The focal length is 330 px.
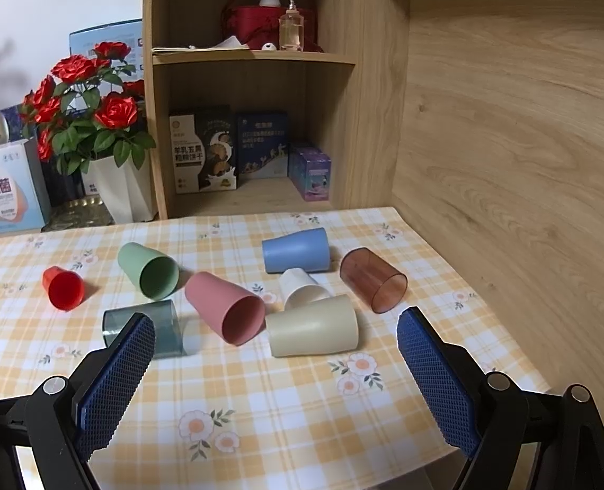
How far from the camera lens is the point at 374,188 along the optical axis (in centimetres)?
77.5

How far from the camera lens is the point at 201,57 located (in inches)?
20.00

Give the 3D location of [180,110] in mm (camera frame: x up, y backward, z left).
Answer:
(380, -822, 338)

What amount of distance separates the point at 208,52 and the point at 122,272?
42.7 centimetres

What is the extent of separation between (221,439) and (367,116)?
0.66 m

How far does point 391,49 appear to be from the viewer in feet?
1.98

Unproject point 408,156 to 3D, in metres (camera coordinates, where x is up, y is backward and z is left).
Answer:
(0.199, -0.702, -0.245)

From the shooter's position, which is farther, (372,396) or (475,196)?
(475,196)

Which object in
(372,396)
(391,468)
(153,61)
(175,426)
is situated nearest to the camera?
(391,468)

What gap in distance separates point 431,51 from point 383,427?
651 mm

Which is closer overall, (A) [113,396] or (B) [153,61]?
(A) [113,396]

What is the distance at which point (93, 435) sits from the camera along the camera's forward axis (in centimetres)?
6.1

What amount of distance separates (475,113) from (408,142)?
0.22 m

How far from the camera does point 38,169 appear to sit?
634 mm

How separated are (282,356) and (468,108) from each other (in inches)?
19.63

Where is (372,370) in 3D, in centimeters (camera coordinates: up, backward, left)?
(-15.8, -38.6, -9.0)

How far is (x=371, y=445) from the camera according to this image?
0.30m

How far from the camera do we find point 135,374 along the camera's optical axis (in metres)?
0.09

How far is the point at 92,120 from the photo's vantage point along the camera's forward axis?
1.610 ft

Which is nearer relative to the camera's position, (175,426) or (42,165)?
(175,426)

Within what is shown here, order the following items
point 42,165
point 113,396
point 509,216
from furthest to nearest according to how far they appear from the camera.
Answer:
1. point 42,165
2. point 509,216
3. point 113,396

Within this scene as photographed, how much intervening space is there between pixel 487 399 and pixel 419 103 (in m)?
0.68

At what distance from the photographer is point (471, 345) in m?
0.42
